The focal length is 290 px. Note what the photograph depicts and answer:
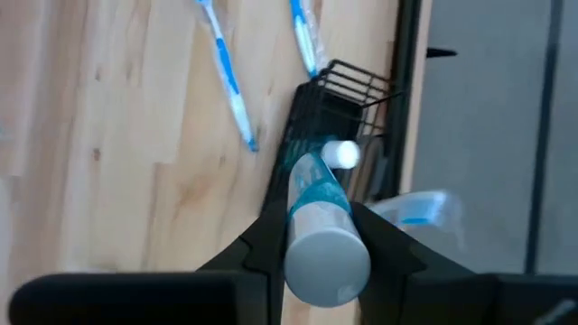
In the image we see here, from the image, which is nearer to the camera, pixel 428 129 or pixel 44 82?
pixel 44 82

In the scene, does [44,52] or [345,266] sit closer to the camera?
[345,266]

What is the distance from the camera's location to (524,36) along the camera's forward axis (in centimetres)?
146.4

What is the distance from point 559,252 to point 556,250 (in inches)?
0.82

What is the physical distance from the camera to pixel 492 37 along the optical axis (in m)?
1.417

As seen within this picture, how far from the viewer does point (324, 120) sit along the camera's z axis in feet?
1.067

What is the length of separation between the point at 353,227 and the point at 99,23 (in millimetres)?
319

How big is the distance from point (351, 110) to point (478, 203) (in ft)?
4.608

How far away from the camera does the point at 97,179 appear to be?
0.280m

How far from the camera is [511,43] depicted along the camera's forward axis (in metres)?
1.446

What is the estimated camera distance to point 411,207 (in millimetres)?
169

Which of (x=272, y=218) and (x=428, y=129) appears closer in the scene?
(x=272, y=218)

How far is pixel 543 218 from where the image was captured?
59.91 inches

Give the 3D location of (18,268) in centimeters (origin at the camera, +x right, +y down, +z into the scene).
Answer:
(-24.7, 9.6, 26.6)

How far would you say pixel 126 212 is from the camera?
11.27 inches

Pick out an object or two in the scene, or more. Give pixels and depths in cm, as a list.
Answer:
- caddy [348, 103]: 33.4 cm
- tube [314, 203]: 8.8 cm

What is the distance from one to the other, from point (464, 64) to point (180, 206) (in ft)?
5.007

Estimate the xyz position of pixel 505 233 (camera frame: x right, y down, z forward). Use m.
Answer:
(1.090, 0.354, 1.466)
